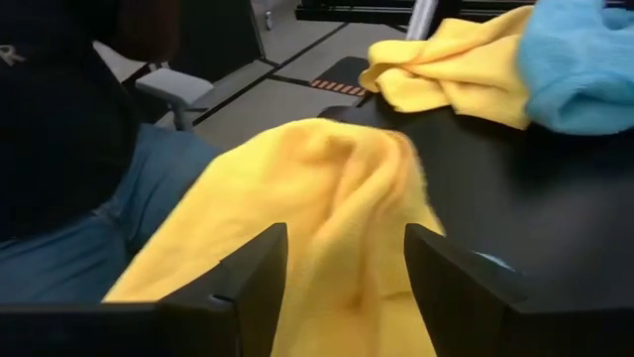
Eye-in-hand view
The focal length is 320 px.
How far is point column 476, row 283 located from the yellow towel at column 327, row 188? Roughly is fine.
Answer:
I get 8 cm.
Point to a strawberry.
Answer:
This photo doesn't show any strawberry.
